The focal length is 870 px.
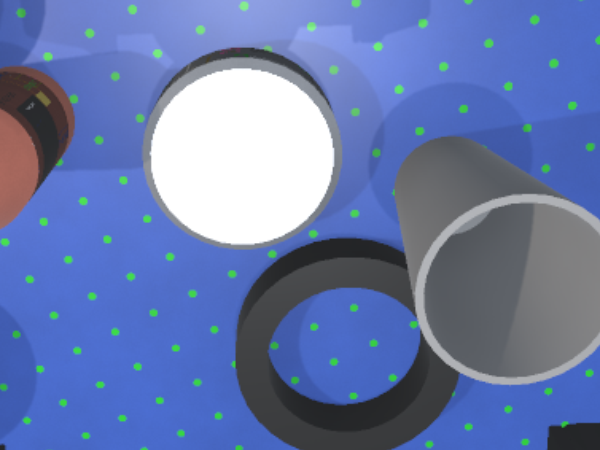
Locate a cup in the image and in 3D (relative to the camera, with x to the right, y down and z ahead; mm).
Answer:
(503, 264), at (86, 17, 379)

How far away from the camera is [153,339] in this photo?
43.2 centimetres

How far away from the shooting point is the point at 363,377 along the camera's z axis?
445mm

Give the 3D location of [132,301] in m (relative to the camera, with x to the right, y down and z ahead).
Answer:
(-0.082, 0.037, 0.424)

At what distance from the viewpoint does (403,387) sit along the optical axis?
1.443 feet

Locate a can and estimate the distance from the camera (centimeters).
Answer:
(242, 148), 36.4 centimeters

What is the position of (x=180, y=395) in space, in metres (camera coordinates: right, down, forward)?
(-0.060, 0.086, 0.444)

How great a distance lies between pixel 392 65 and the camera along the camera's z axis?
15.36 inches

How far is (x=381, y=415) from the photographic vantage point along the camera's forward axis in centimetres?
43.4

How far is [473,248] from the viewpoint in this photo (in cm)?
40.0

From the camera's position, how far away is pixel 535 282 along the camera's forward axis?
357 millimetres

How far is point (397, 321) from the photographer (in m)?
0.43
